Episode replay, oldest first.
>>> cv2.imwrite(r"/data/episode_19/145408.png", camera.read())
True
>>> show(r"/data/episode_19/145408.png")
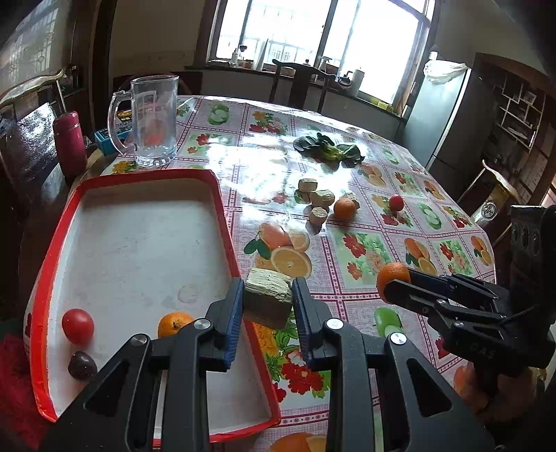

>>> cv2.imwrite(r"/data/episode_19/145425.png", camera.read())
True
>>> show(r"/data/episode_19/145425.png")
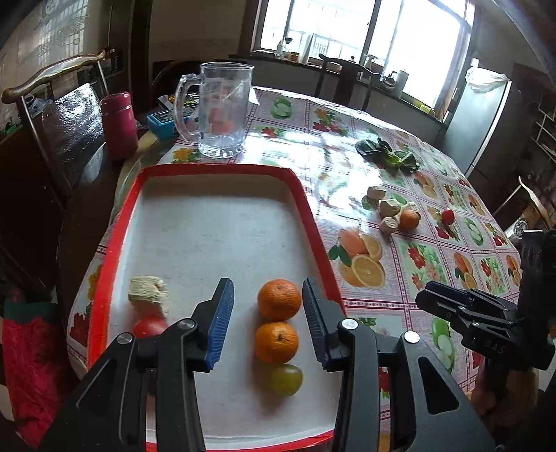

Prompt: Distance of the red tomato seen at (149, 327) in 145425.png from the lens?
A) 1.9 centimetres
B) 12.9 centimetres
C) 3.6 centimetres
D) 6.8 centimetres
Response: B

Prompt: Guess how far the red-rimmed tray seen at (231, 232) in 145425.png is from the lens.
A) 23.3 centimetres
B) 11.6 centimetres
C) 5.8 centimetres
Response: A

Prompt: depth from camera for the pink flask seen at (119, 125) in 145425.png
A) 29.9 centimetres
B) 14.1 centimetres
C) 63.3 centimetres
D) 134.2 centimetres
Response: A

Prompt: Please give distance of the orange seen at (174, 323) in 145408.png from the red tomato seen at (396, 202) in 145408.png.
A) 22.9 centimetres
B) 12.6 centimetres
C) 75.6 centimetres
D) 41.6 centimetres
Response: D

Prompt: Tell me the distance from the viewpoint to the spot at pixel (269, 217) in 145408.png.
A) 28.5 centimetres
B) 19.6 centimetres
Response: A

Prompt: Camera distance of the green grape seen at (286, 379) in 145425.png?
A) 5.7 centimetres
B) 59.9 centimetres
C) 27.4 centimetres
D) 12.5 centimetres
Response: D

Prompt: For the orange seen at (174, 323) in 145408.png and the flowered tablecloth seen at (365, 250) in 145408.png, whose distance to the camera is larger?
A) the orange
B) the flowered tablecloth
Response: B

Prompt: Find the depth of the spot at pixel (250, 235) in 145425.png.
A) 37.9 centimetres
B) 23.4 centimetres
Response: B

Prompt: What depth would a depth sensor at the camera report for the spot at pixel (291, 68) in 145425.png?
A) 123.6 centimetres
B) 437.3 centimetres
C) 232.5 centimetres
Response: A

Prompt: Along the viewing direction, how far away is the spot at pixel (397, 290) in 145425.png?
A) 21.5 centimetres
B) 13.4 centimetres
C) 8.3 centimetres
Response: A

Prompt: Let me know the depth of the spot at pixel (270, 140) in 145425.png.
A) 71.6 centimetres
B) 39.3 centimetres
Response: B

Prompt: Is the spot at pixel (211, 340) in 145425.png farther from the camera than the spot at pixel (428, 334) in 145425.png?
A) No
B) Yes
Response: A

